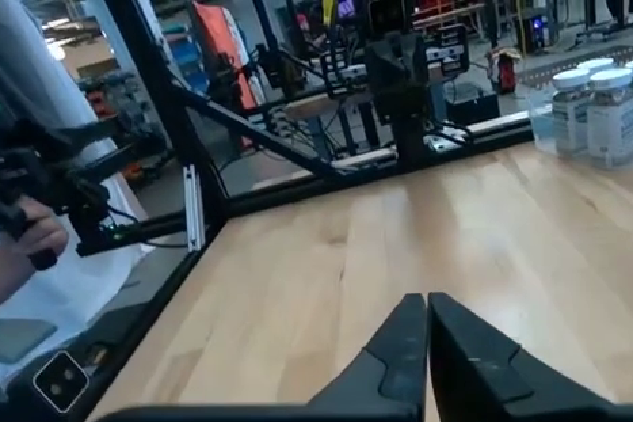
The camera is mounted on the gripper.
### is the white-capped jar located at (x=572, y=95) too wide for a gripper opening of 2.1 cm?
Yes

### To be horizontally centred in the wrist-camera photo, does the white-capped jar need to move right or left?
Left

